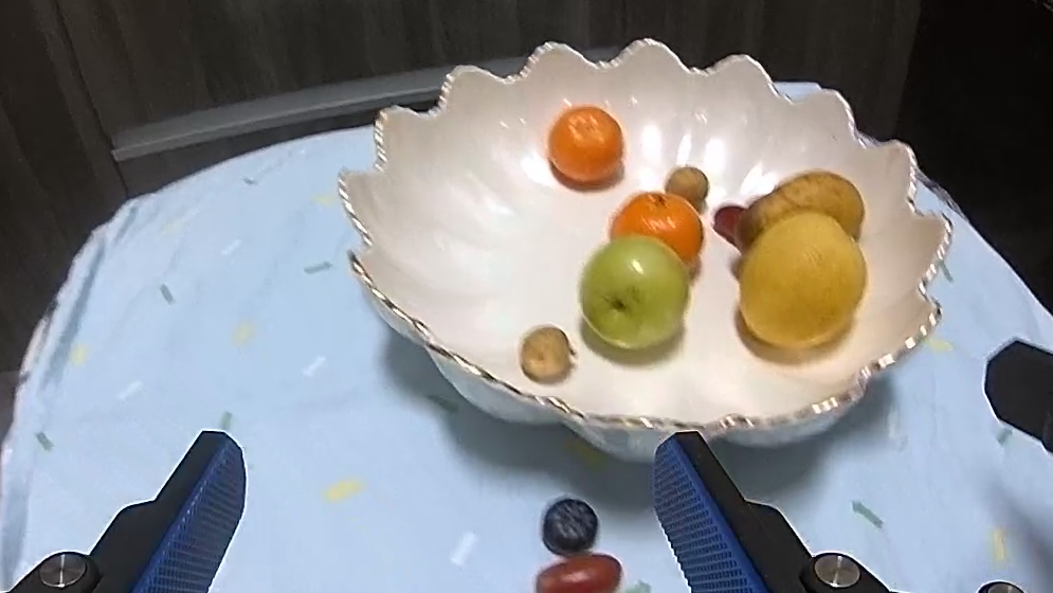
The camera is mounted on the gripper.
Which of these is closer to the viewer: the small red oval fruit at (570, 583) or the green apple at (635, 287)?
That's the small red oval fruit.
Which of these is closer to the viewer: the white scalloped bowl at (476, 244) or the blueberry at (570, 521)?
That's the blueberry.
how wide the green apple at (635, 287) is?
Somewhere near 4.6 centimetres.
